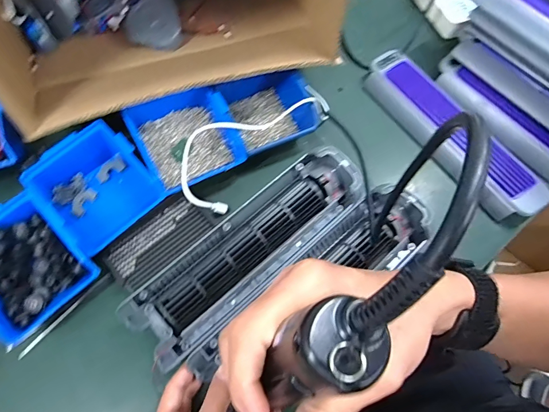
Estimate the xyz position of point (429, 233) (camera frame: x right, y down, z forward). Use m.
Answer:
(0.170, 0.032, 0.416)

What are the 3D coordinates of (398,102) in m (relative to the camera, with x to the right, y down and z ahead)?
(0.178, -0.149, 0.559)

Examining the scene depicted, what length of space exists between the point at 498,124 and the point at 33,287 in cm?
66.3

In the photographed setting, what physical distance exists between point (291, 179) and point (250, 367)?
316 mm

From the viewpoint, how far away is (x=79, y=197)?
0.458 metres

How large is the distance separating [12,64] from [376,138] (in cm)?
51.1

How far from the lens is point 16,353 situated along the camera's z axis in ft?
1.271

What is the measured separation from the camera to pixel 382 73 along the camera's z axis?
1.861ft

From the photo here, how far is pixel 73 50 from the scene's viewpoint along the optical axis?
538 millimetres

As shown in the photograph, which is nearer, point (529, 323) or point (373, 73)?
point (529, 323)

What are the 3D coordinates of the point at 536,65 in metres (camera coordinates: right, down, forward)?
(0.343, -0.183, 0.527)

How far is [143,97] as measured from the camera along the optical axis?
44.3cm

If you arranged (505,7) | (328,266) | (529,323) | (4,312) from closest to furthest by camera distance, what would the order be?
(328,266) → (529,323) → (4,312) → (505,7)

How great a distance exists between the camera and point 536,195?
504 mm

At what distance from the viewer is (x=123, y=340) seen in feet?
1.267

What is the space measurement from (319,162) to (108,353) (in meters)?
0.339

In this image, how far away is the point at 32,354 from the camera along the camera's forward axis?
0.390 m

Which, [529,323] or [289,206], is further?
[289,206]

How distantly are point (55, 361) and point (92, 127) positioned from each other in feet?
0.940

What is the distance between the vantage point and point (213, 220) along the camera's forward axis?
0.452 m

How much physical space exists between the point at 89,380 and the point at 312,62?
470mm

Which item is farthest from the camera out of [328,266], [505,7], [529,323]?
[505,7]

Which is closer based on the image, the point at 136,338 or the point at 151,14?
the point at 136,338
